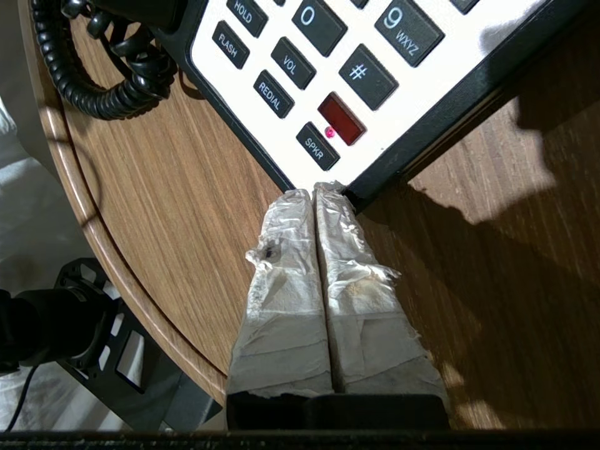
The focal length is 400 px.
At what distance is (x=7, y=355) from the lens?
38.1 cm

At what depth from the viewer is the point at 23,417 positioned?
65.1cm

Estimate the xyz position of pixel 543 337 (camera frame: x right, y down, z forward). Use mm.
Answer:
(84, 39, 144)

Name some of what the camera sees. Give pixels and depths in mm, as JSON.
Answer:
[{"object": "SPKR key", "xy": [318, 145], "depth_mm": 129}]

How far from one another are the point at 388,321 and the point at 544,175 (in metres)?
0.079

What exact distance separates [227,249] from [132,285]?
96 millimetres

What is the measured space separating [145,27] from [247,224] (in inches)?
3.78

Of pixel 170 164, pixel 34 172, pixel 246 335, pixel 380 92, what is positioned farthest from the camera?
pixel 34 172

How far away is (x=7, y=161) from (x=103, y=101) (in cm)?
30.5

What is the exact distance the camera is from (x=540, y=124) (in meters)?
0.122

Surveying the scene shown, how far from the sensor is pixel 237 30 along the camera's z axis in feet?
0.426

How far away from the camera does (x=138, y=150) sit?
0.229m

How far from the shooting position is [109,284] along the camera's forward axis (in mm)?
517

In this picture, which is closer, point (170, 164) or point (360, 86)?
point (360, 86)

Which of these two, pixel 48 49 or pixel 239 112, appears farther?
pixel 48 49

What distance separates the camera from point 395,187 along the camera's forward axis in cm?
15.3

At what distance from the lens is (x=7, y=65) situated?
14.58 inches

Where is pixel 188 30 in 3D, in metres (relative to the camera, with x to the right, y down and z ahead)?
(-0.040, -0.070, 0.143)
